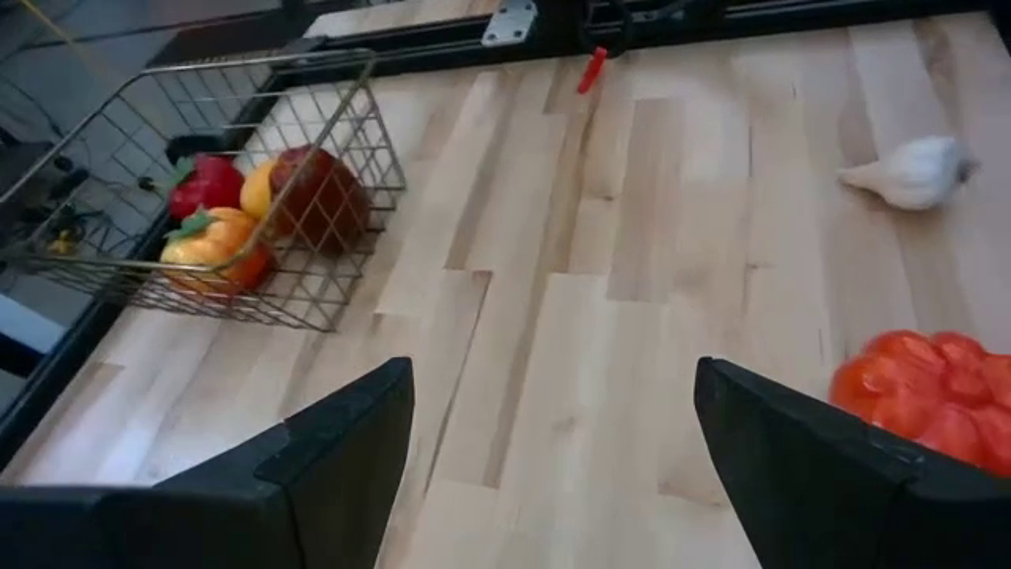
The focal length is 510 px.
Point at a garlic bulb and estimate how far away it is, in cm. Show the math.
Position in the image: (907, 171)
Opposite edges: (897, 145), (924, 209)
Size in pixels = √((924 - 897)² + (209 - 145)²) = 69 px
Actual size ≈ 4.6 cm
Distance from the camera = focal length × actual size / size in pixels = 510 × 4.6 / 69 = 34.0 cm
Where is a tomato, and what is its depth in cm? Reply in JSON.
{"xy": [932, 394], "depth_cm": 21.4}
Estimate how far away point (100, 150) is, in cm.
267.6
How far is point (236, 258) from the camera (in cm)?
29.1
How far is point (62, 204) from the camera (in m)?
2.430
